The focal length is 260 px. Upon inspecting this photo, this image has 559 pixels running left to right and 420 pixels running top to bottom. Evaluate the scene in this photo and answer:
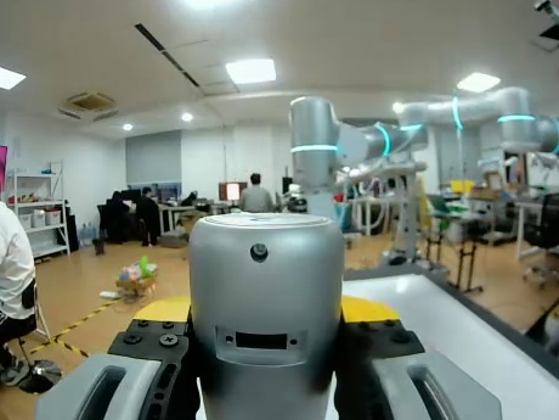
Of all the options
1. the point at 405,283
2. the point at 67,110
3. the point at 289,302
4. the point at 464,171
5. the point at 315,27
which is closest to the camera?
the point at 289,302

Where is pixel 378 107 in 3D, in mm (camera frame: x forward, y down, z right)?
(4412, -1922, 1925)

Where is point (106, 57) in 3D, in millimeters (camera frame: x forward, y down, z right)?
(2014, -1654, -1941)

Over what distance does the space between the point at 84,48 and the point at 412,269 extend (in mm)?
3210

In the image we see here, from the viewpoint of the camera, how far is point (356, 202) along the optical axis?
493.0 centimetres

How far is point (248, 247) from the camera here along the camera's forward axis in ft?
0.231

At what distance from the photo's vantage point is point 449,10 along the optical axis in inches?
57.07

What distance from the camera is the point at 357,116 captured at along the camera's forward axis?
16.106ft

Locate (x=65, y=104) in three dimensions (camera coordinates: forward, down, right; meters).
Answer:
(2.808, -1.616, -3.470)

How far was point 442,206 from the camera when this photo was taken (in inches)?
84.64

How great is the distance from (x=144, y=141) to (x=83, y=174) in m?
1.593

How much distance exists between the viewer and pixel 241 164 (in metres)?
5.048

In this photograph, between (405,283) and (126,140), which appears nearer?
(405,283)

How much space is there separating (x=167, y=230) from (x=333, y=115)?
528.6 centimetres

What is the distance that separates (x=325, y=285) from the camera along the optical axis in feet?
0.246

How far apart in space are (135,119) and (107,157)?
4.562ft

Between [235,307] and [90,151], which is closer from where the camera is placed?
[235,307]

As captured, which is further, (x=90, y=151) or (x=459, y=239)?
(x=90, y=151)

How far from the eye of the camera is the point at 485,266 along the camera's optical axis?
2.317m

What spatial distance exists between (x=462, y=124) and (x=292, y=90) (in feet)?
11.689

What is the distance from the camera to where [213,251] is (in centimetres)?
7.3

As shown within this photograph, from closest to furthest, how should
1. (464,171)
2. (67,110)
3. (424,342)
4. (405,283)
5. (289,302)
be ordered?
1. (289,302)
2. (424,342)
3. (405,283)
4. (67,110)
5. (464,171)

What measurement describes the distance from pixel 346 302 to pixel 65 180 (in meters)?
5.430
